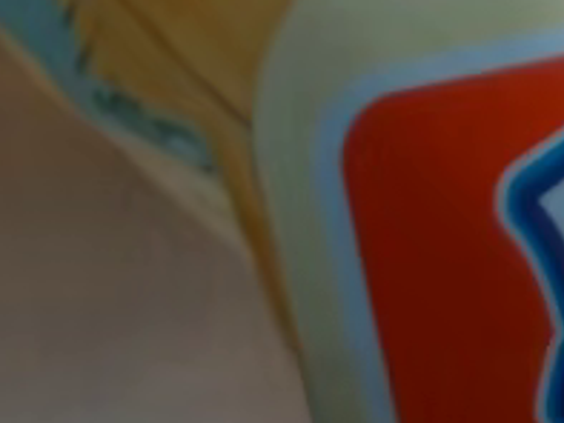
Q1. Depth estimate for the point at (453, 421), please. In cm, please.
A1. Looking through the camera, the point at (453, 421) is about 5.9 cm away.

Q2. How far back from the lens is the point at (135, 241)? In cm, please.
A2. The camera's distance to the point at (135, 241) comes out to 36.1 cm.

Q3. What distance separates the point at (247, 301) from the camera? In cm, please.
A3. The distance between the lens and the point at (247, 301) is 36.7 cm.

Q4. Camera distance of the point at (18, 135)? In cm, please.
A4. In camera coordinates, the point at (18, 135) has a depth of 35.5 cm.

